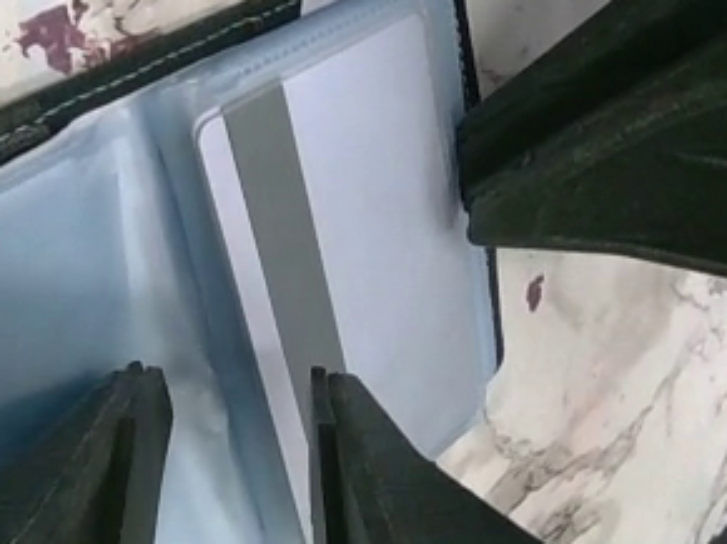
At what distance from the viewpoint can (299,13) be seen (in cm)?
16.8

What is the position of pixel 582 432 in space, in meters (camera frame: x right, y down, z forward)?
(0.063, 0.046, 0.291)

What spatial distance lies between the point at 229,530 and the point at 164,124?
2.71 inches

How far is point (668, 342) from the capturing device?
1.083 ft

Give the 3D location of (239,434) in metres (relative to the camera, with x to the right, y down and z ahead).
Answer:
(-0.021, 0.027, 0.164)

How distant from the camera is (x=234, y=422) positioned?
0.163m

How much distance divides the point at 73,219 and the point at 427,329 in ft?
0.282

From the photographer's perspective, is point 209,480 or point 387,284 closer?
point 209,480

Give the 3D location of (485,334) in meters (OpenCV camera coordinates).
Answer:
(0.027, 0.014, 0.223)

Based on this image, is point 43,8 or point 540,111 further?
point 540,111

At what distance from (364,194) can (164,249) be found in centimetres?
4.4

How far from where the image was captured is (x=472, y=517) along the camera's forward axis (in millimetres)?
91

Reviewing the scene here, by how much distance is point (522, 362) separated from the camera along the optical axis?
0.838 feet

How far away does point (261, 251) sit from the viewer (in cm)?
15.7

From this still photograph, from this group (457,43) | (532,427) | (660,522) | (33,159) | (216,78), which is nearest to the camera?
(33,159)

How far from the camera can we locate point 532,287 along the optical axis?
25.2cm

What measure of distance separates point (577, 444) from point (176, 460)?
16.5 cm

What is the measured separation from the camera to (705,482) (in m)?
0.386

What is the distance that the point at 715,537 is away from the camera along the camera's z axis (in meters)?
0.408

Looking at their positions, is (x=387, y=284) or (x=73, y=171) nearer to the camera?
(x=73, y=171)

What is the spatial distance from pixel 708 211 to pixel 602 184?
2.2 cm

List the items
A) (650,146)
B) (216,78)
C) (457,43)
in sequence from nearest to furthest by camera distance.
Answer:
(216,78) → (650,146) → (457,43)

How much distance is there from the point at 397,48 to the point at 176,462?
8.4 centimetres
